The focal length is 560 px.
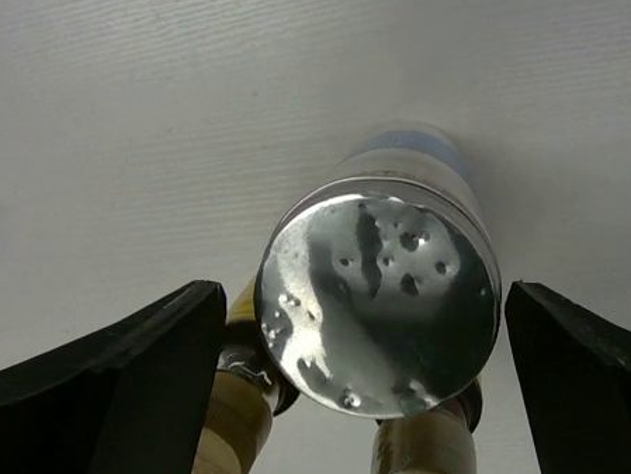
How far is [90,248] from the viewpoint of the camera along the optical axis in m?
0.307

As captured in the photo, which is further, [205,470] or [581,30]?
[581,30]

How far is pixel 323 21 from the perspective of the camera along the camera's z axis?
0.248 meters

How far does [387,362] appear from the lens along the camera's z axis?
128 mm

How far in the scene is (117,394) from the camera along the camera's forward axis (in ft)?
0.308

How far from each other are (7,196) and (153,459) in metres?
0.248

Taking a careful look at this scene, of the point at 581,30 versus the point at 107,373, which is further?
the point at 581,30

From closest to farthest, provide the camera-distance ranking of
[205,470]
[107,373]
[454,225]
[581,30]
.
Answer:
[107,373]
[454,225]
[205,470]
[581,30]

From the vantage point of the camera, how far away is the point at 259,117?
0.876 feet

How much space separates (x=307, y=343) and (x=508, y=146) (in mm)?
161

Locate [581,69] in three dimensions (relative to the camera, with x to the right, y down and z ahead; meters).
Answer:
(0.116, -0.073, 0.231)

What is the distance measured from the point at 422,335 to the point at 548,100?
0.162 metres

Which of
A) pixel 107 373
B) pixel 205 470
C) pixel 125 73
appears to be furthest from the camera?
pixel 125 73

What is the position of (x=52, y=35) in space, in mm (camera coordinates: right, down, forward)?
(-128, -98, 277)

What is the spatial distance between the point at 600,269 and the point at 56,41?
0.937ft

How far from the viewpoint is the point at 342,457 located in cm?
31.3

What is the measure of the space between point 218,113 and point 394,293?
0.580 feet

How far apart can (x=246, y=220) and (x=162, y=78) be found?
0.261 ft

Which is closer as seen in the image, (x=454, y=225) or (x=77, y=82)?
(x=454, y=225)

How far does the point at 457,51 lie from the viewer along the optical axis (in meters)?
0.239

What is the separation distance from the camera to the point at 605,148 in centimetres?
23.8

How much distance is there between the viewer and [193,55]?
0.869ft

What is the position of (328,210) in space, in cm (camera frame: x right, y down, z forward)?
(0.3, -0.6, 12.2)
